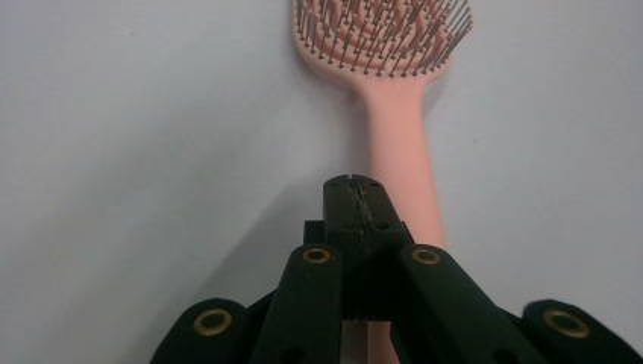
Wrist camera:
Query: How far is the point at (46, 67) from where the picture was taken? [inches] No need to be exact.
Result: It's about 5 in away.
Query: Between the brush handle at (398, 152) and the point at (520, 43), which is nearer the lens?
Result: That would be the brush handle at (398, 152).
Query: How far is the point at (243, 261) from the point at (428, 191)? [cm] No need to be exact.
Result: Around 7 cm.
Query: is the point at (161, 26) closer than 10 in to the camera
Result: yep
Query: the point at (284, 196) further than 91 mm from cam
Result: yep
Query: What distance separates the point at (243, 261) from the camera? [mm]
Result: The depth is 123 mm.
